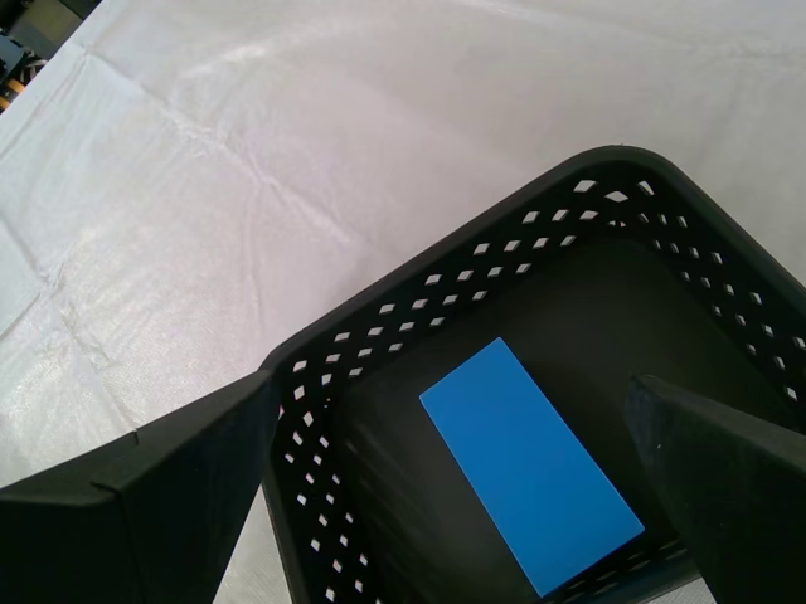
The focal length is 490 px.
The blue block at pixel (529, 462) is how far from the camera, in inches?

Approx. 7.0 inches.

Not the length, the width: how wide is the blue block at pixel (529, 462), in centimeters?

Approx. 4.2 centimeters.

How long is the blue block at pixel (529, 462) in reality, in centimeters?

Approx. 8.3 centimeters.

